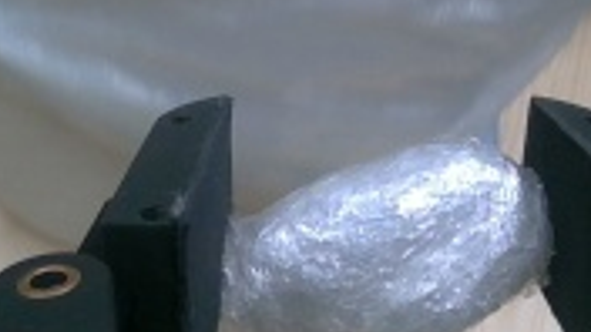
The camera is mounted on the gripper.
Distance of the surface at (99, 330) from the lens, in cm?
Roughly 6.2 centimeters.
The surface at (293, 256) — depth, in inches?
Depth: 3.4 inches.
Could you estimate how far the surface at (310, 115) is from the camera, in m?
About 0.181 meters.
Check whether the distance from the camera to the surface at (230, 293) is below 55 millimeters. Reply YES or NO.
NO
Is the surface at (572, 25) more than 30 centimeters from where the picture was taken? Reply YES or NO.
NO
